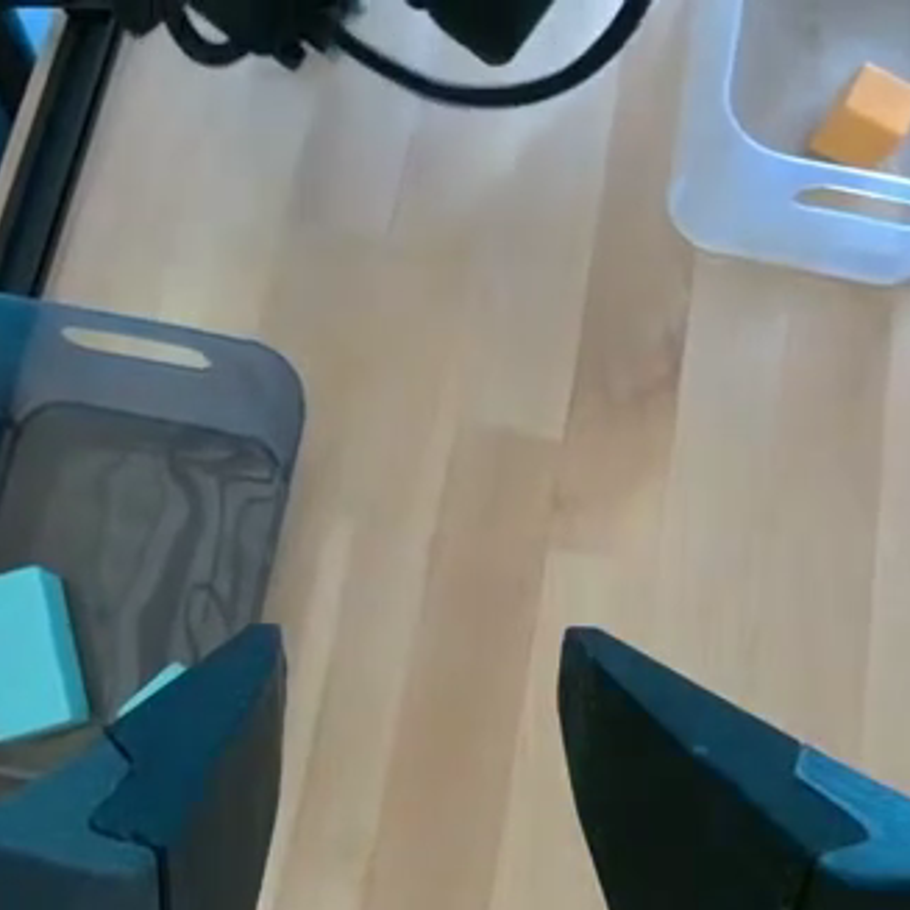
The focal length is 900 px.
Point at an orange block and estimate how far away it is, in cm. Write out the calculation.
Position in the image: (866, 115)
Opposite edges: (836, 101), (903, 146)
Size in pixels = sqrt((903 - 836)**2 + (146 - 101)**2) = 81 px
Physical size ~ 3.7 cm
Distance = focal length * physical size / size in pixels = 900 * 3.7 / 81 = 41.1 cm
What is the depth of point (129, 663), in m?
0.373
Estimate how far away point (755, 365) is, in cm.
41.3
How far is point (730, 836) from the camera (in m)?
0.065
